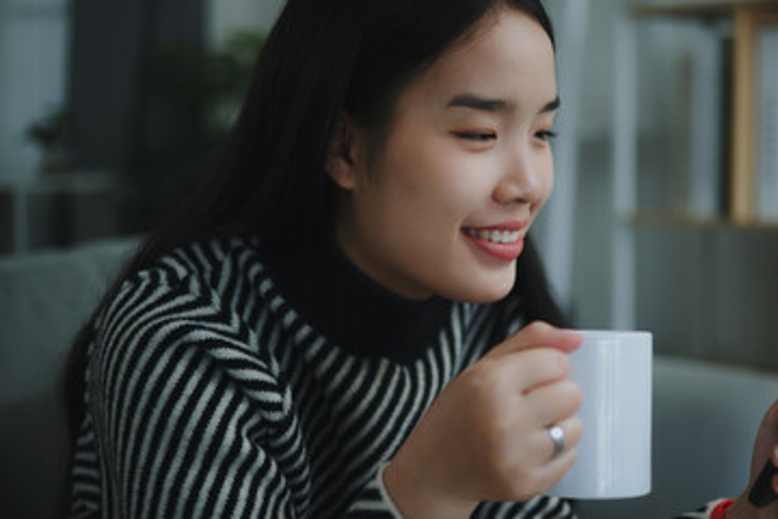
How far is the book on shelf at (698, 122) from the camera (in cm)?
223.0
